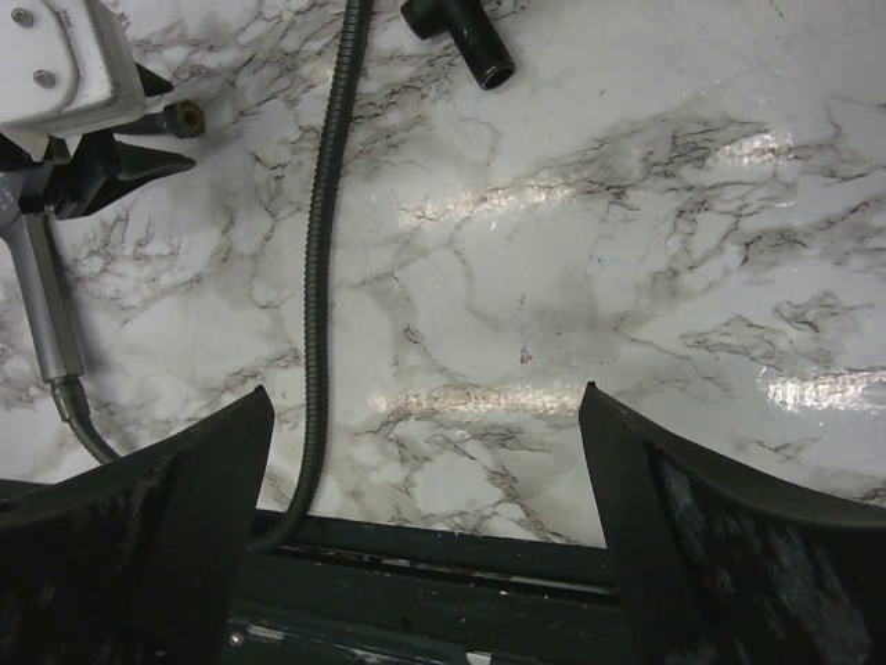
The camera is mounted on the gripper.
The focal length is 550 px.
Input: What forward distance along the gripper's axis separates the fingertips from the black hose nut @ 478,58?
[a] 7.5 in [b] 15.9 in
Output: [a]
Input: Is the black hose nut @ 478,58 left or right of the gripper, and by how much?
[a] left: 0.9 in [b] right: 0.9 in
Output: [b]
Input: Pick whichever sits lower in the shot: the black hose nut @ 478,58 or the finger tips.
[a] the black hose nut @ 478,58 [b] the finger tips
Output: [b]
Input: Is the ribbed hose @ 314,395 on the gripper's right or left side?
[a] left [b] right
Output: [a]
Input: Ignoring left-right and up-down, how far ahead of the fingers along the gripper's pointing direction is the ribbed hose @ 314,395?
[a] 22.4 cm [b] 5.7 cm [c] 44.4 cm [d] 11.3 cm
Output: [d]
